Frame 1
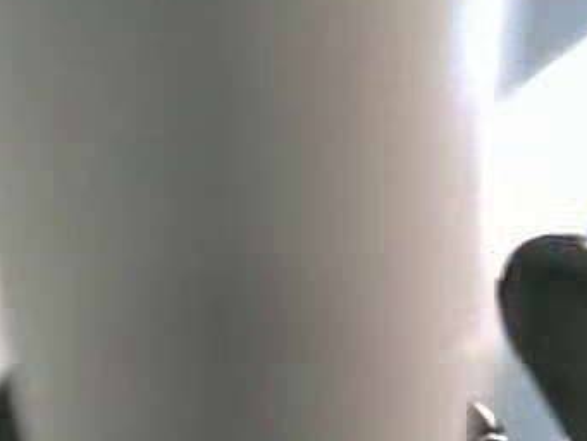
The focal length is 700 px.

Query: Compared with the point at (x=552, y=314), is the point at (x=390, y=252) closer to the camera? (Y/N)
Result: Y
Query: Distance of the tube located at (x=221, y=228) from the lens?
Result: It's about 57 millimeters away.
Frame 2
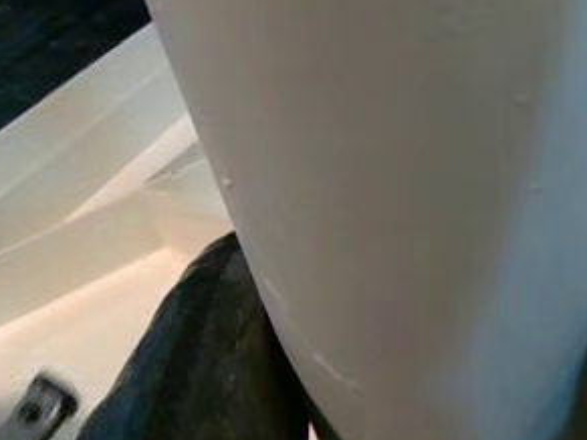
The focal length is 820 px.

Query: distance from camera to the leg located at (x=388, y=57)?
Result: The leg located at (x=388, y=57) sits about 52 millimeters away.
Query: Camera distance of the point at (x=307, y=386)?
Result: 73 millimeters.
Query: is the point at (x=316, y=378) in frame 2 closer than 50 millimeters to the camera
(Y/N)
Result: N
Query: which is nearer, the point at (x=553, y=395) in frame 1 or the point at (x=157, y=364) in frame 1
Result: I'd say the point at (x=157, y=364) in frame 1.
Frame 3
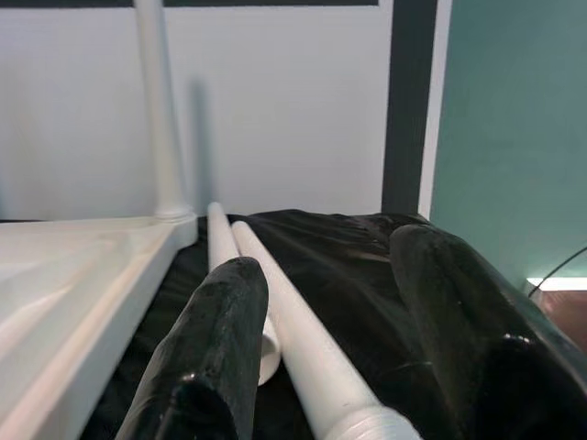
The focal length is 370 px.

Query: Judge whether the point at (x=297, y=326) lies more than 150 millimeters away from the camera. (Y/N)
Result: Y
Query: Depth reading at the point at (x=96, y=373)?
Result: Roughly 236 millimeters from the viewpoint.
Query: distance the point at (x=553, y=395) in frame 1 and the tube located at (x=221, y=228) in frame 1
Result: Somewhere around 54 millimeters.
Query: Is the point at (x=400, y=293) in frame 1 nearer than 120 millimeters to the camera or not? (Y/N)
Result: Y
